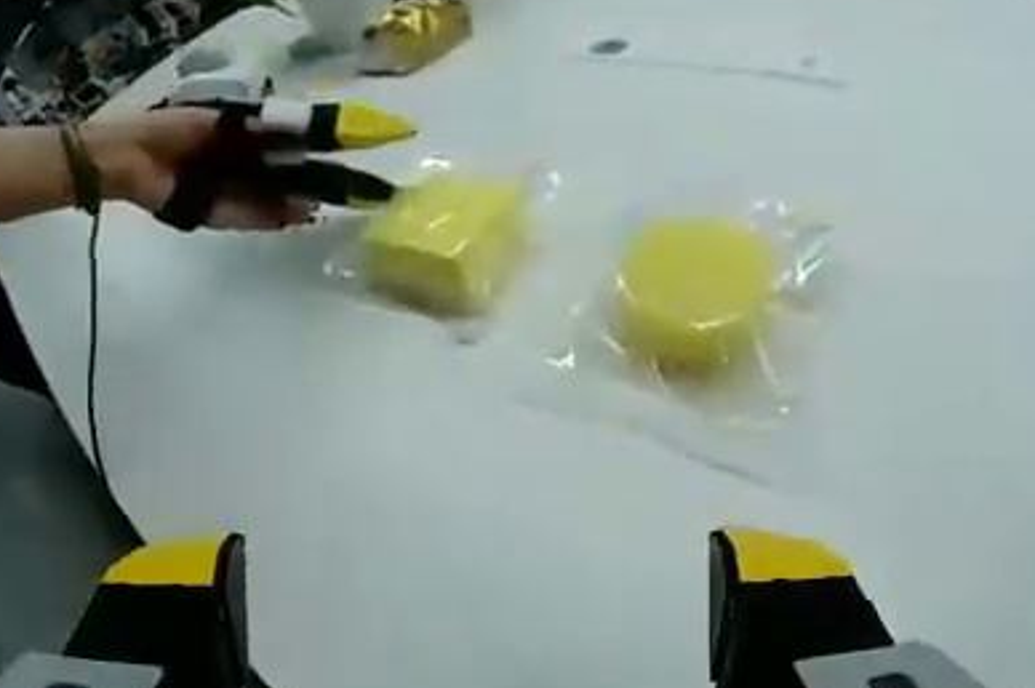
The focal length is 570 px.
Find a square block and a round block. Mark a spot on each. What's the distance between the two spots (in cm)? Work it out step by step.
Square block: pixel (446, 241), depth ≈ 32.4 cm
Round block: pixel (697, 292), depth ≈ 24.9 cm
Difference across the image ≈ 12.3 cm
Depth difference = 32.4 - 24.9 = 7.5 cm
Total distance = √(difference across the image² + depth difference²) = √(12.3² + 7.5²) = 14.4 cm
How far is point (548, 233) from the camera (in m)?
0.368
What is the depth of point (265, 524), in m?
0.268
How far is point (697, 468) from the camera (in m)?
0.227
